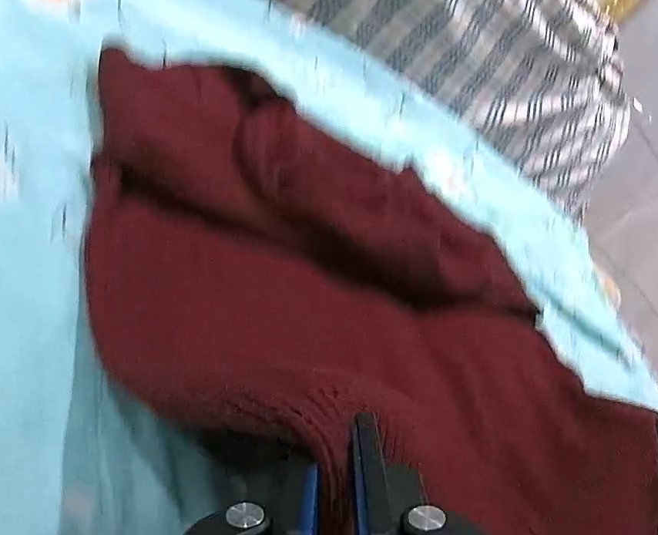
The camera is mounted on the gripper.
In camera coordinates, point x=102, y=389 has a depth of 7.6 inches.
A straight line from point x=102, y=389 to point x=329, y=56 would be 23.2 inches long.
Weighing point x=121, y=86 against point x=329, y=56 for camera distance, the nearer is point x=121, y=86.
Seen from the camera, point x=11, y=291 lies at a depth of 7.4 inches.
